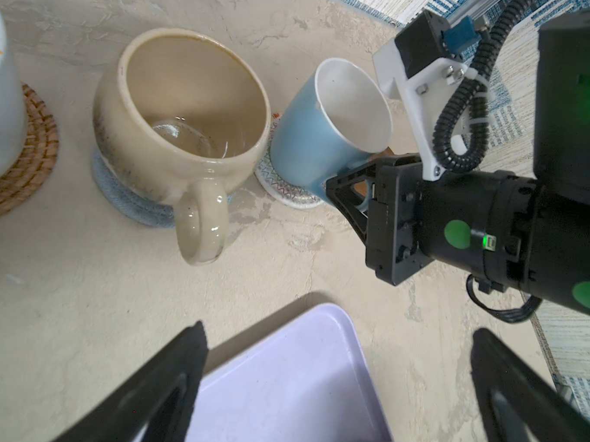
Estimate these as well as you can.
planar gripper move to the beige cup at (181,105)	4.6 in to the left, 1.3 in up
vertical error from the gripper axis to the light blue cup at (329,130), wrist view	0.9 in up
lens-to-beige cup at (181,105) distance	8.9 in
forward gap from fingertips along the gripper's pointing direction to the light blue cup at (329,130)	5.7 in
